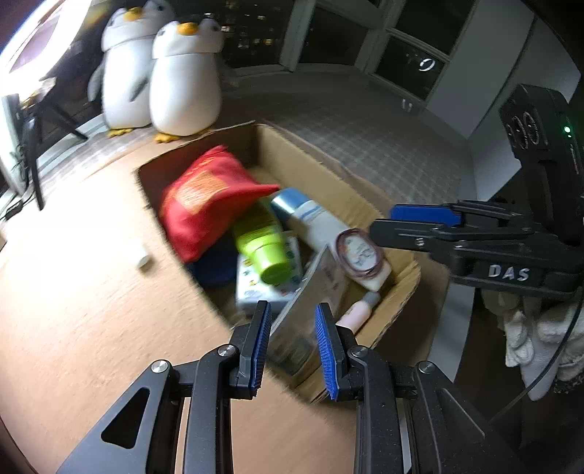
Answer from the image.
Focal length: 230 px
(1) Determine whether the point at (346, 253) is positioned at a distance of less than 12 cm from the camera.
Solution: no
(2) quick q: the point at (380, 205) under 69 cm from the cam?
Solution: yes
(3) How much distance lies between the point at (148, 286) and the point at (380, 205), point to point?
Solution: 32.2 cm
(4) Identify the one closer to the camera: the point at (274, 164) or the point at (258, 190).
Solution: the point at (258, 190)
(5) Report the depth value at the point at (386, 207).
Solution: 32.0 cm
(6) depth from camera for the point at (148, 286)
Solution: 18.5 cm
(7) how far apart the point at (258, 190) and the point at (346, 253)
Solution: 10.0 cm
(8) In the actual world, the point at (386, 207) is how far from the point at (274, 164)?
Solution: 17.8 cm
